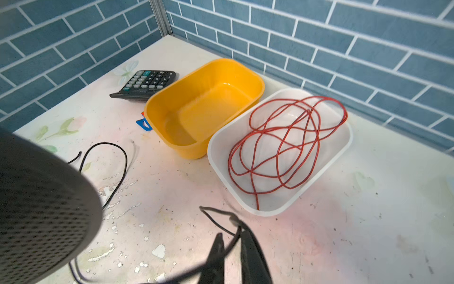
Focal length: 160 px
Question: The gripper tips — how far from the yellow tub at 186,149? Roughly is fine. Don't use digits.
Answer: twenty-one centimetres

